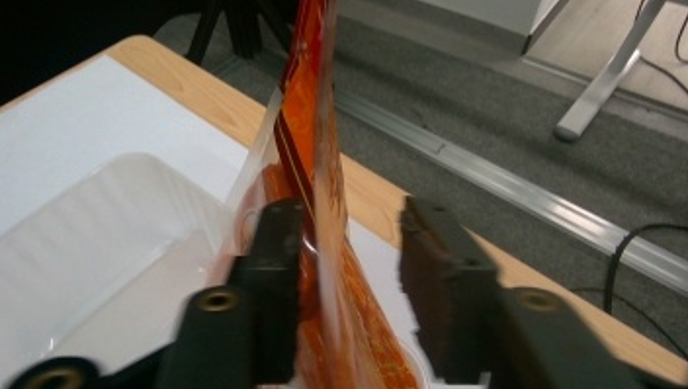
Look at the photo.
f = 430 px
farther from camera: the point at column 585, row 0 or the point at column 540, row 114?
point at column 585, row 0
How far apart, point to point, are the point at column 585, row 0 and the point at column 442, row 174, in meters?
1.11
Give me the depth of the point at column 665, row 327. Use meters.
0.98
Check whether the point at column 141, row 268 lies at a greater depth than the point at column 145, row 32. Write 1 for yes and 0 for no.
0
